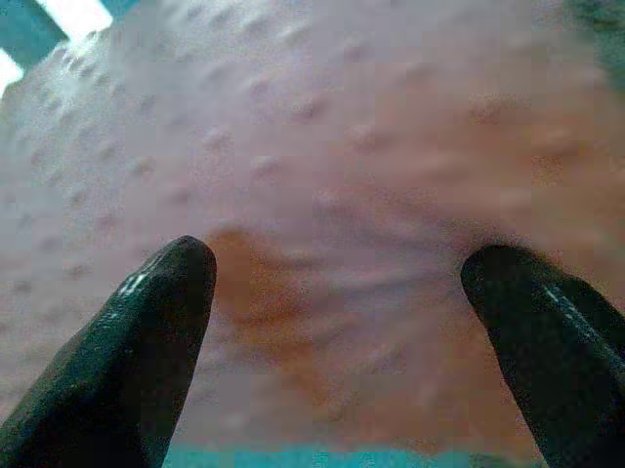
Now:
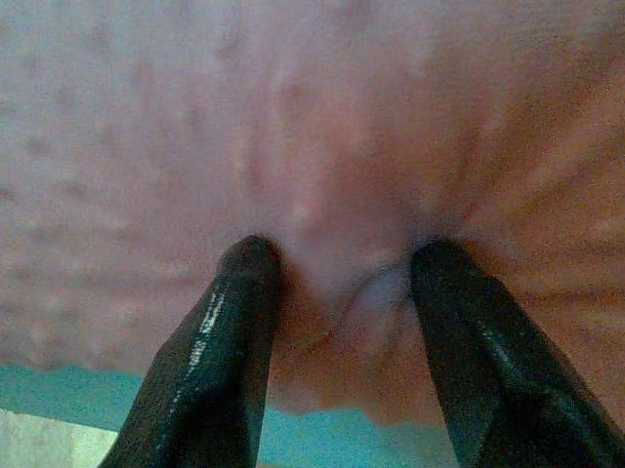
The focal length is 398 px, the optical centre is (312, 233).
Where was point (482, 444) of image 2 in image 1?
on the gripper
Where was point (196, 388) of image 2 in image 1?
on the gripper
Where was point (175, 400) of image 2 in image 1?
on the gripper
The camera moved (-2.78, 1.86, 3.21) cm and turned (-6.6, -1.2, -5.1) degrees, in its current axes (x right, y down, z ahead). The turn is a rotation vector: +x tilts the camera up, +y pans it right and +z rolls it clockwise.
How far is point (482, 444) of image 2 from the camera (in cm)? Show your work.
Same point in image 1: it moves with the camera, so can't triangulate
Estimated depth: about 6.7 cm
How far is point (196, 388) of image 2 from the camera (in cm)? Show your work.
Same point in image 1: it moves with the camera, so can't triangulate
Estimated depth: about 5.8 cm
